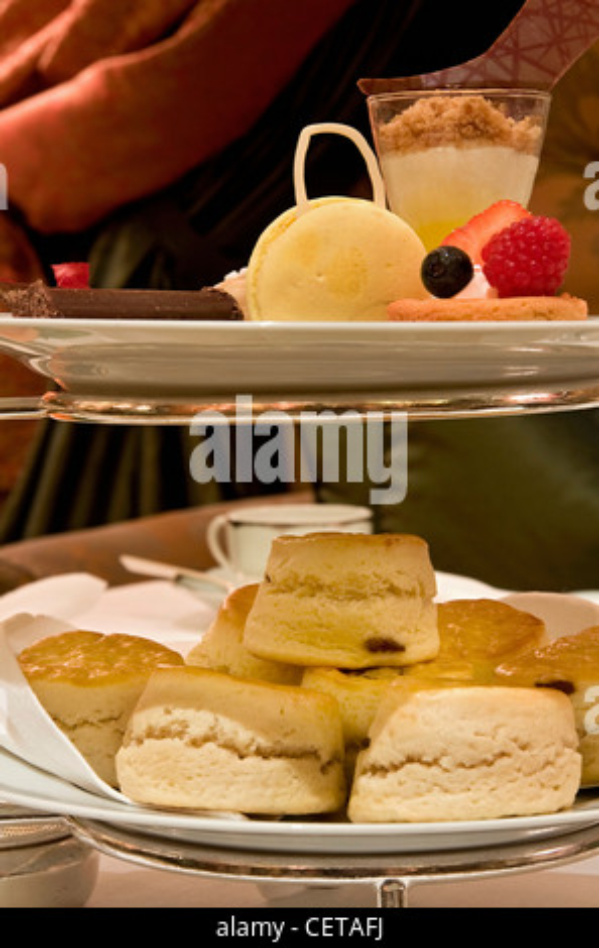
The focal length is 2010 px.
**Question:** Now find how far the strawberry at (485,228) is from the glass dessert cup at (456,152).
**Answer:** Around 4.9 cm.

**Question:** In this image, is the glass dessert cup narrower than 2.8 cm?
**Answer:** No.

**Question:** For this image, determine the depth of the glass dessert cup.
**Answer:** Around 60.6 cm.

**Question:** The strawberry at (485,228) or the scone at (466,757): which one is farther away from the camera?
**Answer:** The strawberry.

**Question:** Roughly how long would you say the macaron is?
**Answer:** Around 4.6 cm.

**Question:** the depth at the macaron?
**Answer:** Around 50.7 cm.

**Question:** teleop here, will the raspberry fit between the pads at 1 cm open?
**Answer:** No.

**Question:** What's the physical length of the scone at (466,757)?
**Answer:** Around 5.4 cm.

